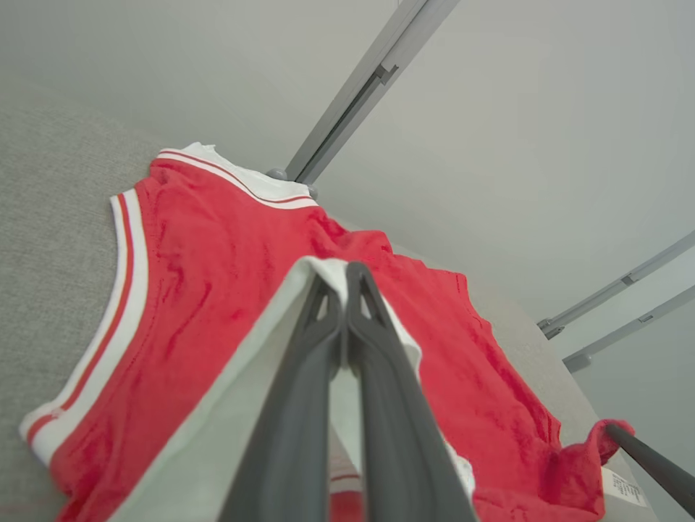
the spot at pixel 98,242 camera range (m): 0.199
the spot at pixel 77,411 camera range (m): 0.143
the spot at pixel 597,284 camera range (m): 1.094
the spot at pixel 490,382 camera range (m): 0.335
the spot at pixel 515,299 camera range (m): 1.081
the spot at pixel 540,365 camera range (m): 0.501
